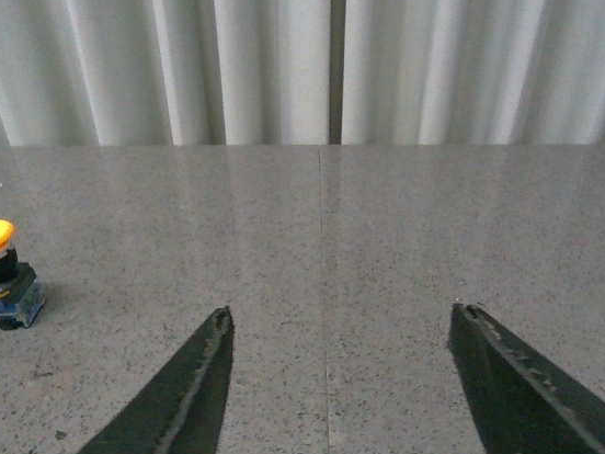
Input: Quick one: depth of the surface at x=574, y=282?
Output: The camera is 37 cm from the surface at x=574, y=282.
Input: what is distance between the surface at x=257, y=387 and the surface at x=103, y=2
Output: It comes to 54 cm.
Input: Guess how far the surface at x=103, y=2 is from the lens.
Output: Roughly 56 cm from the viewpoint.
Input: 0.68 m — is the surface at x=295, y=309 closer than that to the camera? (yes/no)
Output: yes
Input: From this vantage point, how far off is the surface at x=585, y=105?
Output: About 64 cm from the camera.
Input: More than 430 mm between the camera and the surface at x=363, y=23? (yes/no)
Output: yes
